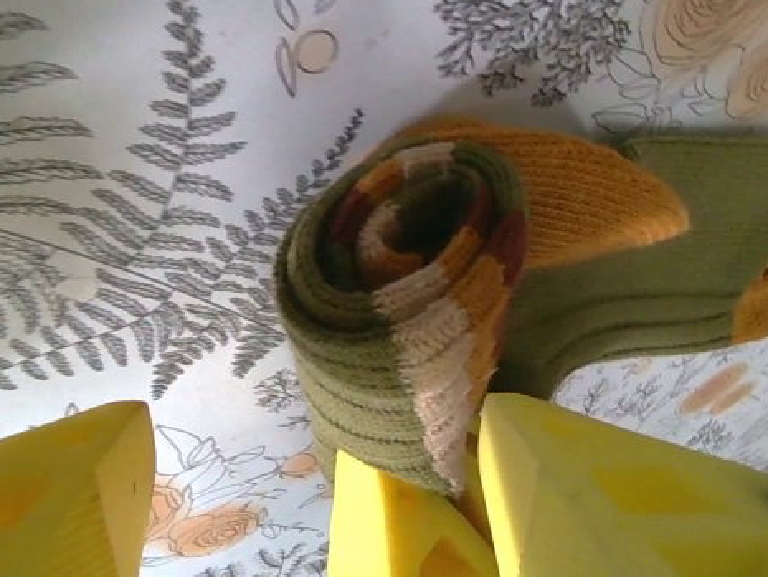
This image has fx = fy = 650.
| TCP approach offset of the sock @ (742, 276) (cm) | 7.5 |
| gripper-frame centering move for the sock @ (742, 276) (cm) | 11.5 to the right, 2.3 down |
